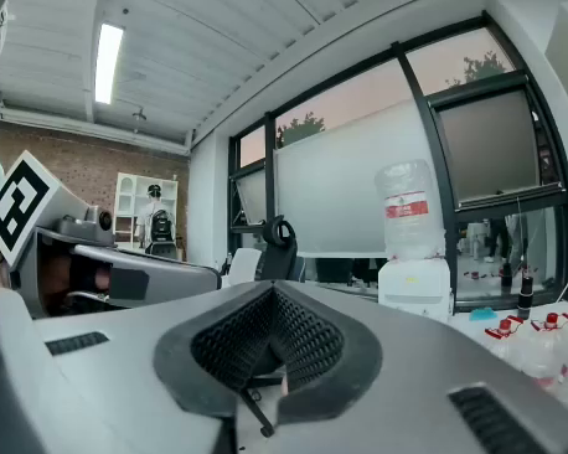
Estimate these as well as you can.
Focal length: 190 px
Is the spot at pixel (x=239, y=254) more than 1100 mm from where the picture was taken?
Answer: yes
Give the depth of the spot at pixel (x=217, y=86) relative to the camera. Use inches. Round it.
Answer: The depth is 72 in.
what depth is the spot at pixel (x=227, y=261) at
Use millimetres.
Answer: I'd say 2572 mm.
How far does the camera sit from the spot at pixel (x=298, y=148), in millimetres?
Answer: I'd say 1946 mm.
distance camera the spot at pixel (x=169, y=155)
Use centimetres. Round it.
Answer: It's about 284 cm away.
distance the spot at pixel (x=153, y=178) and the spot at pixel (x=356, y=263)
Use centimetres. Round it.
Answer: Around 320 cm, point to point.
